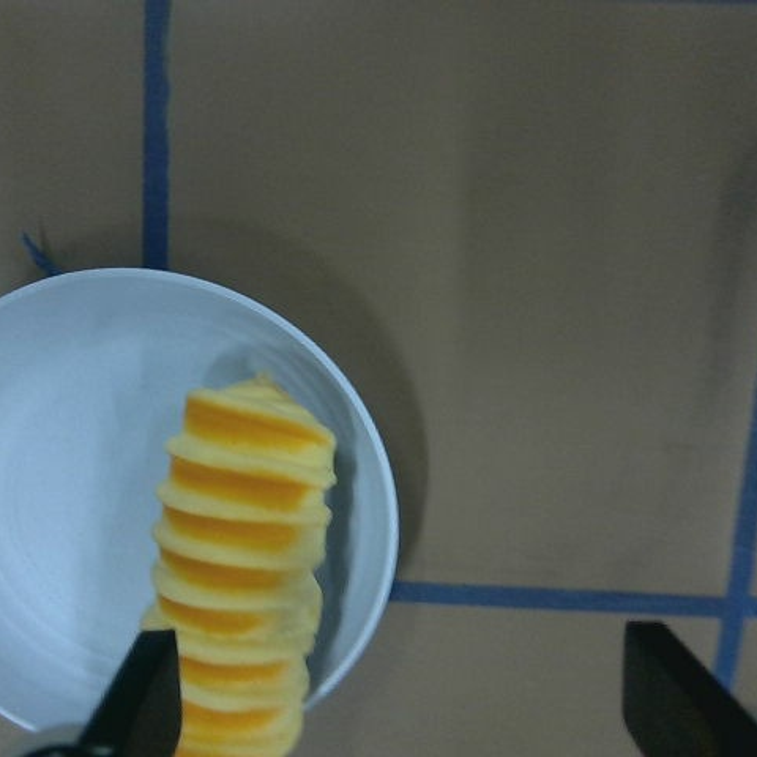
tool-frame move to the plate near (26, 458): 5.6 in to the left, then 0.5 in up, then 5.6 in forward.
